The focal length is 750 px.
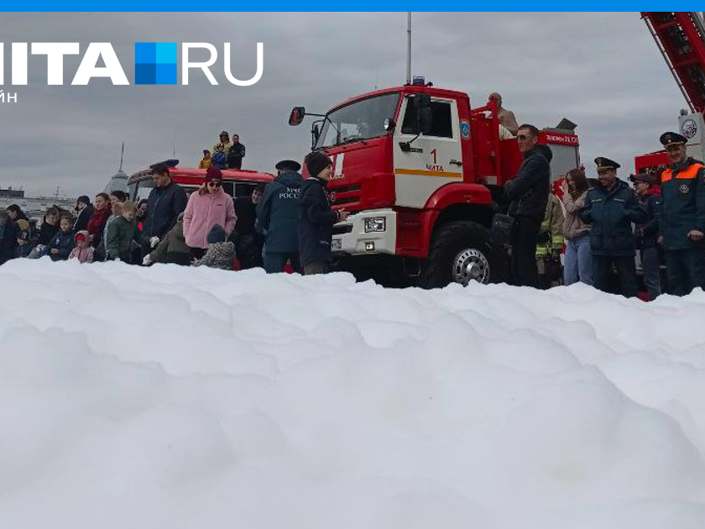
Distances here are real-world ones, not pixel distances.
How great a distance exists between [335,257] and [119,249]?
2.64m

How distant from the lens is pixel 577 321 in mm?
2664

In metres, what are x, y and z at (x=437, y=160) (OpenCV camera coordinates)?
(0.93, -1.13, 8.15)

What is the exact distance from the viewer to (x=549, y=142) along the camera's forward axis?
33.3 feet

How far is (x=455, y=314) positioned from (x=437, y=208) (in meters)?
5.59

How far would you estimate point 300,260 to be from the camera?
6.85 m

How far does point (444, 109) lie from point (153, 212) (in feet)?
11.5

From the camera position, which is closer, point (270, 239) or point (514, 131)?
point (270, 239)

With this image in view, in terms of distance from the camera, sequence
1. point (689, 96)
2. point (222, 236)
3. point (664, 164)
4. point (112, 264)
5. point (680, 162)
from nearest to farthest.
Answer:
point (112, 264)
point (680, 162)
point (222, 236)
point (664, 164)
point (689, 96)

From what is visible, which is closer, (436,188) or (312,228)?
(312,228)

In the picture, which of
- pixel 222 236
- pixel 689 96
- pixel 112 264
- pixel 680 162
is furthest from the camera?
pixel 689 96

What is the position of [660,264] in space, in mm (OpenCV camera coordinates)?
(3546, 5, 8625)

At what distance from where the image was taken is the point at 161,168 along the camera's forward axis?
27.8 ft

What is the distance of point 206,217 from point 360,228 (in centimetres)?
160

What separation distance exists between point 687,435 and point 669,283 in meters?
5.15

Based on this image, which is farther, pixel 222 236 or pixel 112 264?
pixel 222 236

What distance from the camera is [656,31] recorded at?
1153cm

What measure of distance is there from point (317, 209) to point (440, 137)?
2181 millimetres

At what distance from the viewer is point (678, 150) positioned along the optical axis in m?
6.27

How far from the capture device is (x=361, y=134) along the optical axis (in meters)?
8.31

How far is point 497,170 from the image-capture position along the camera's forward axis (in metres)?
8.61

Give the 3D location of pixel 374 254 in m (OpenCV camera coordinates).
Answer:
(0.24, -0.11, 7.93)

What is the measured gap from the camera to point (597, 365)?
210 cm
